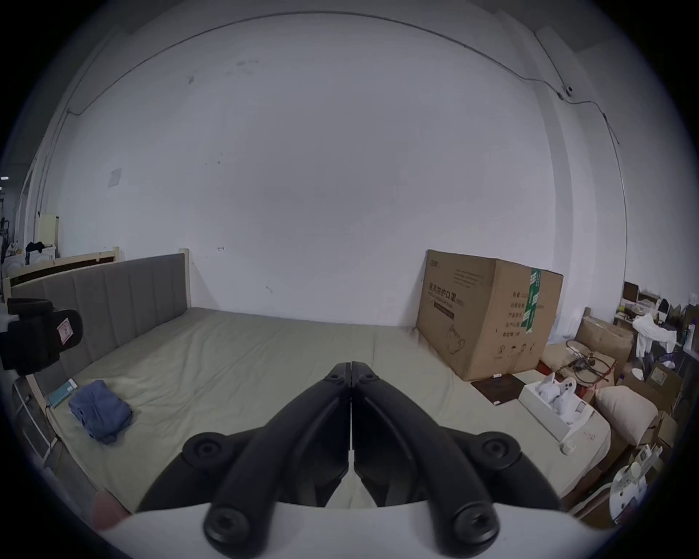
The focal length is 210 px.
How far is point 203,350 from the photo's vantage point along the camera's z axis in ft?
2.23

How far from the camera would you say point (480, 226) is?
1184 millimetres

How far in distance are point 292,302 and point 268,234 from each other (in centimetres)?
42.1

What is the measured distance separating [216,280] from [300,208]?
2.263ft

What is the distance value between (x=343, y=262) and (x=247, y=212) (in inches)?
25.13

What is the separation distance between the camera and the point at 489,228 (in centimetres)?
118.8

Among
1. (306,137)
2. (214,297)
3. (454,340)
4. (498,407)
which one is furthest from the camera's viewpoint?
(214,297)

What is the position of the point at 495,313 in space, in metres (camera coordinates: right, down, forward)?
(0.542, 0.124, 0.640)

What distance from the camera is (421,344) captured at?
101.4cm

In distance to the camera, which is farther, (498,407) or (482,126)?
(482,126)

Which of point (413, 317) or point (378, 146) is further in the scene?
point (413, 317)

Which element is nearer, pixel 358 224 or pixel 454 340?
pixel 454 340

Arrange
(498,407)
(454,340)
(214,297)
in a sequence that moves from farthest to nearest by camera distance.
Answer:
(214,297) > (454,340) > (498,407)

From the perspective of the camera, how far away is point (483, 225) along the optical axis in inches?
46.55

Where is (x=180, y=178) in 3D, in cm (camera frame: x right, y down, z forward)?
(-114.0, -68.7, 97.2)

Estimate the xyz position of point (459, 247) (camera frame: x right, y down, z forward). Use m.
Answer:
(0.708, -0.208, 1.203)

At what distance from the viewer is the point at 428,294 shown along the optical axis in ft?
3.75

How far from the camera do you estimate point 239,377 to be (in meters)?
0.58

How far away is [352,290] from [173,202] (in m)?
1.35

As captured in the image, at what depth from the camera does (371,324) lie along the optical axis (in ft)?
4.11

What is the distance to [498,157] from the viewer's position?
107.4 centimetres

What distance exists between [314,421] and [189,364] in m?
0.81

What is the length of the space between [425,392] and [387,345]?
36.5cm
